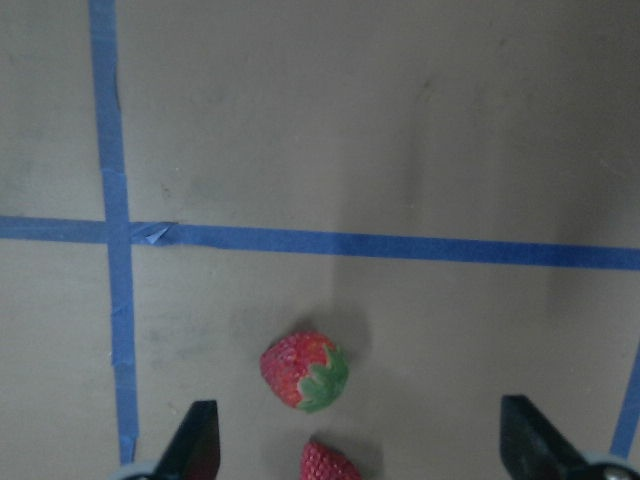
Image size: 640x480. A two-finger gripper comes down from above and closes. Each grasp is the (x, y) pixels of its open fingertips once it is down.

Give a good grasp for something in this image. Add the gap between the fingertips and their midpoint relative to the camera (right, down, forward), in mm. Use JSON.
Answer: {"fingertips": [[299, 418], [322, 291]], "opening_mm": 63, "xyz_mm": [-5, 50, 202]}

